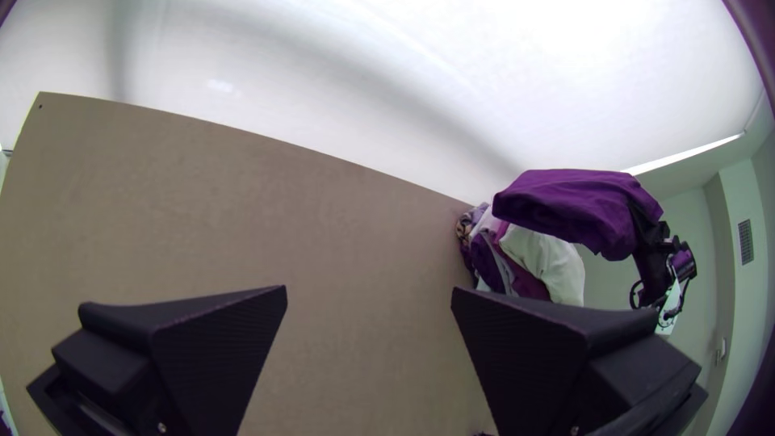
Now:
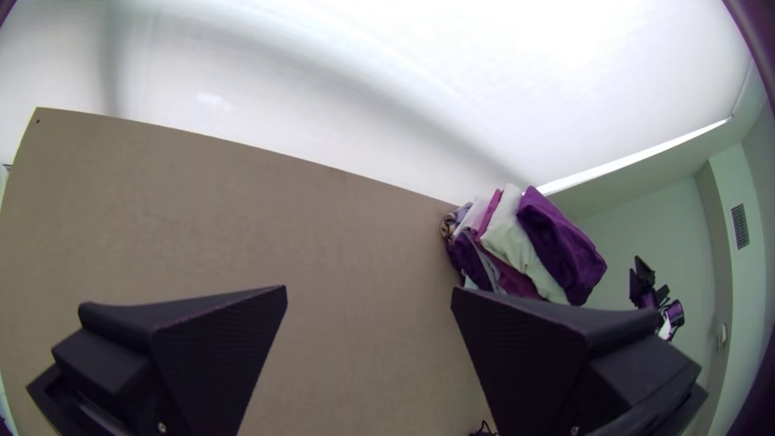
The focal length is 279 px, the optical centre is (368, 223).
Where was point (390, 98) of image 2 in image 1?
[412, 92]
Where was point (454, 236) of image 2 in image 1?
[471, 237]
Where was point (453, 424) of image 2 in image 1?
[458, 426]
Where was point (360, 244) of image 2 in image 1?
[375, 242]
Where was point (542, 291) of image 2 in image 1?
[554, 296]
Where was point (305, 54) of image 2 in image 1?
[326, 43]
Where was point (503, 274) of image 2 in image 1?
[517, 277]
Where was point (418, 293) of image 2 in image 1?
[431, 294]
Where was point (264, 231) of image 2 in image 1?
[277, 227]
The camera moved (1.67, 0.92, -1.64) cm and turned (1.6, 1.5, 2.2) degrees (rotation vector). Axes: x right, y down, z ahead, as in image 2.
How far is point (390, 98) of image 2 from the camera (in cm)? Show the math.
Same point in image 1: (412, 92)
Lens distortion: too large to triangulate
Depth ~ 46.3 cm
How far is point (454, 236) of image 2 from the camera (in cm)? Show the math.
Same point in image 1: (471, 237)
Lens distortion: small
Corrected for the turn = (471, 237) rotated by (-1.6, -1.5, -2.2) degrees = (464, 241)
Shift in x = 464 - 454 = 10 px
Pixels from centre = 464 - 368 = 96 px
Depth = (focal length * move right - pixels from centre * move ahead) / shift = (279 * 1.67 - 96 * (-1.64)) / 10 = (465.93 - (-157.44)) / 10 = 623.37 / 10 = 62.3 cm
